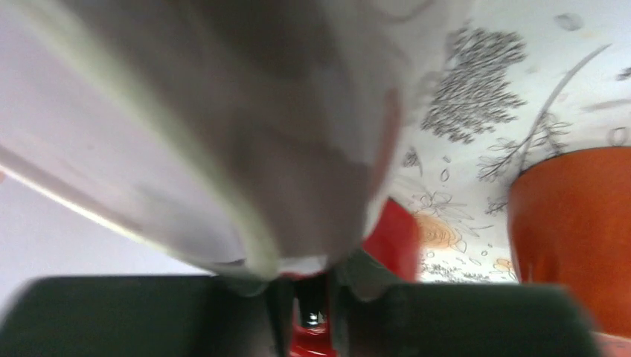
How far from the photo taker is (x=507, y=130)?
111 mm

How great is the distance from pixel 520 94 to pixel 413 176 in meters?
0.06

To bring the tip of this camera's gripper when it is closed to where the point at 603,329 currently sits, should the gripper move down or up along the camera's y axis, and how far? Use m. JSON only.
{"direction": "down", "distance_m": 0.021}

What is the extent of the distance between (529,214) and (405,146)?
0.173 feet

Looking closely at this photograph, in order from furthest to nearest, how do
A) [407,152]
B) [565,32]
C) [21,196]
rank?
[21,196] > [407,152] > [565,32]

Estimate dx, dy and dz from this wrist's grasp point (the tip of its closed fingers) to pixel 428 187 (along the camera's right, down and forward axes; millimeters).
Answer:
(57, -16, 6)

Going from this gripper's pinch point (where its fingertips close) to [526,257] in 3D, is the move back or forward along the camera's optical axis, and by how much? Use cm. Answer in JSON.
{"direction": "back", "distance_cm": 3.8}

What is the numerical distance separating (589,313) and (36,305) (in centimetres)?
12.0

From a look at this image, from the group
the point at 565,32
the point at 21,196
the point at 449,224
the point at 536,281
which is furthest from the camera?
the point at 21,196

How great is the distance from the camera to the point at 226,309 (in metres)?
0.04

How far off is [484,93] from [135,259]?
448 millimetres

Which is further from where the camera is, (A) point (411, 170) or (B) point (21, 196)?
(B) point (21, 196)

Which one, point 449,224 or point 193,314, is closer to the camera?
point 193,314

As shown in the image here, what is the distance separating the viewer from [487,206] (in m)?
0.15

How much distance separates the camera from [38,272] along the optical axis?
1.172ft

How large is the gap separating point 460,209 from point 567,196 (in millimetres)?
58

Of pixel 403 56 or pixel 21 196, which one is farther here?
pixel 21 196

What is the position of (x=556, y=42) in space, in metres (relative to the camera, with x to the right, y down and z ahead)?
(0.063, -0.037, 0.083)

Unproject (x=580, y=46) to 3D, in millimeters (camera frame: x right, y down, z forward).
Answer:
(68, -35, 82)

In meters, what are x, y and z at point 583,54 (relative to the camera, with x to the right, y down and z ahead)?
(0.070, -0.034, 0.083)

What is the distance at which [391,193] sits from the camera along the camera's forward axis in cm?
17.2

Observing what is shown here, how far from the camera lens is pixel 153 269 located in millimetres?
427

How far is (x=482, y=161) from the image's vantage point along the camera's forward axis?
0.13 metres

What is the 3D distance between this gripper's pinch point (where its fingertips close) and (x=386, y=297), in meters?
0.11

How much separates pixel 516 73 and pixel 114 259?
1.498ft

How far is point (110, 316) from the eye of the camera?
32 mm

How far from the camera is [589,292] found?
0.09 metres
